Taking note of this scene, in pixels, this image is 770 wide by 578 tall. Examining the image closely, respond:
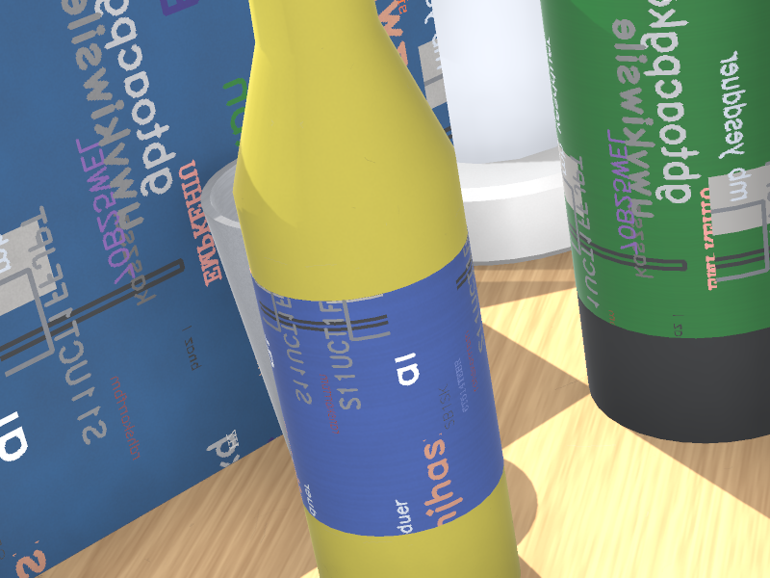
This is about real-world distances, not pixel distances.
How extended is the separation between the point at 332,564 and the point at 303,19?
0.531ft

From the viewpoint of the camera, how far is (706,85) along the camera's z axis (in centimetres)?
49.4

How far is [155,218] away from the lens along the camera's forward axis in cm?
54.0

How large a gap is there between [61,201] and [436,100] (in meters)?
0.151

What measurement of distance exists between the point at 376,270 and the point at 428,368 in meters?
0.034

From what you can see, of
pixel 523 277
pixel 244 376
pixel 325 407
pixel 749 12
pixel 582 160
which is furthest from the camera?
pixel 523 277

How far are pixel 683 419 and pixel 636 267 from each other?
2.21 inches

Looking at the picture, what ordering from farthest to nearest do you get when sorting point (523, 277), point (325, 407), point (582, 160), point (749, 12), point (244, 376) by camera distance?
point (523, 277)
point (244, 376)
point (582, 160)
point (749, 12)
point (325, 407)

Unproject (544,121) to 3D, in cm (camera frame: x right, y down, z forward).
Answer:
(6.5, -6.8, 68.7)

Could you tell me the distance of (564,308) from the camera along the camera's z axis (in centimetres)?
64.7

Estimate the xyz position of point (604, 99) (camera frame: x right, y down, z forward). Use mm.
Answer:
(66, -57, 508)

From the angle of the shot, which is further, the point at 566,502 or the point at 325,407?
the point at 566,502

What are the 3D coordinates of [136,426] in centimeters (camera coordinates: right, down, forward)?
(-8.2, 4.5, 55.7)

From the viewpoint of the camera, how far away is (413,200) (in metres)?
0.428

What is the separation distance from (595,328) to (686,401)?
3.9cm

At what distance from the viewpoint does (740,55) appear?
0.490m

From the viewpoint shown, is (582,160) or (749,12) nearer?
(749,12)

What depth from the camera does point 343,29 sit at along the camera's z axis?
41.7cm

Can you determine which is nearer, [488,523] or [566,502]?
[488,523]

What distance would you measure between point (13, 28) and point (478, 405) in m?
0.173

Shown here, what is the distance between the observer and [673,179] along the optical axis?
0.510 metres

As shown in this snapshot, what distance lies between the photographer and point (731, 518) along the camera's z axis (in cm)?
51.6

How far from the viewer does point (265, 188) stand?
1.411 feet
